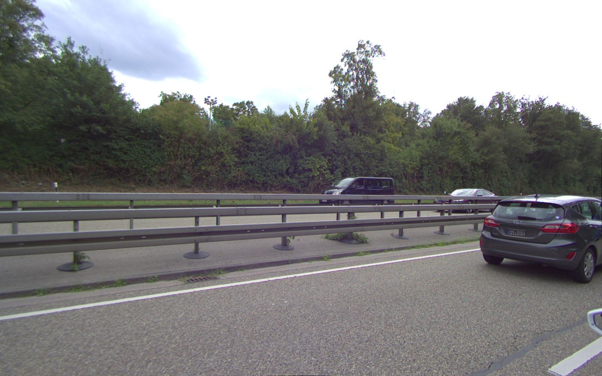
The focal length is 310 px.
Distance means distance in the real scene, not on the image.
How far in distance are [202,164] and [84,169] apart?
736cm

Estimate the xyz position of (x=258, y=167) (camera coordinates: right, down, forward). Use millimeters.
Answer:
(-3651, -1765, 25203)

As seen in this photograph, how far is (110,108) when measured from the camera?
19884 mm

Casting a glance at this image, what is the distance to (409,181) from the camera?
35.2m

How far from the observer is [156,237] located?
5666 mm

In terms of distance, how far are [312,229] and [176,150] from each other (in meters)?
18.3

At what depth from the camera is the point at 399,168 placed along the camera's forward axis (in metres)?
33.5

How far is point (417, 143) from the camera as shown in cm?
3644

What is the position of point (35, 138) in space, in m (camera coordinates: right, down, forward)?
(-15.99, -2.97, 18.43)

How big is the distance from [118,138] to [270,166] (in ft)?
35.7

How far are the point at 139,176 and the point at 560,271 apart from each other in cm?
2245

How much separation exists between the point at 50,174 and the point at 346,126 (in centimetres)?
2387

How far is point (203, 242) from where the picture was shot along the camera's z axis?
707cm

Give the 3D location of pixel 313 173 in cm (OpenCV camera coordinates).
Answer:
(94, -149, 2787)

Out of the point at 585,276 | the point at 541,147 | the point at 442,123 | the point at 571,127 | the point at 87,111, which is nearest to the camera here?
the point at 585,276

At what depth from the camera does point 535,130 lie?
51616mm

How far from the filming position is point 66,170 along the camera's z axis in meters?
19.7

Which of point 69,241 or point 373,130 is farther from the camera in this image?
point 373,130

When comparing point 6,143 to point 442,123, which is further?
point 442,123

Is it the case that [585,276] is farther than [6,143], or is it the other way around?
[6,143]

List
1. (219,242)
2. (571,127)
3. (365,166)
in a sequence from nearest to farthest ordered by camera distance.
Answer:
(219,242) < (365,166) < (571,127)

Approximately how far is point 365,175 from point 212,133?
51.2 feet

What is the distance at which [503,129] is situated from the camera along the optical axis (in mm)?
49942
